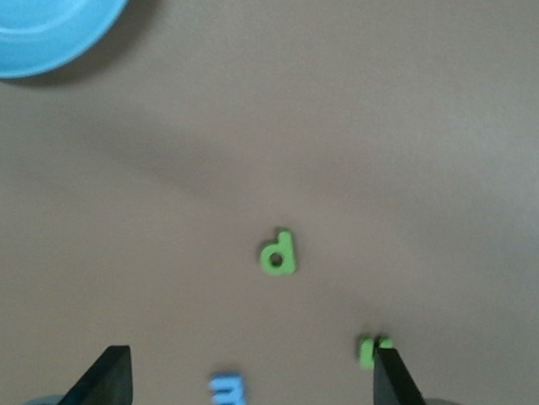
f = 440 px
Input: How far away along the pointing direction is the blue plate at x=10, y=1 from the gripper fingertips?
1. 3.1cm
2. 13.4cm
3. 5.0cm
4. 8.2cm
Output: 2
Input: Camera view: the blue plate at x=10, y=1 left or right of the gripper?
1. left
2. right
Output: 1
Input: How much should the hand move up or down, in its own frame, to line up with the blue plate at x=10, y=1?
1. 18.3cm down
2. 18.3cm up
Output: 2
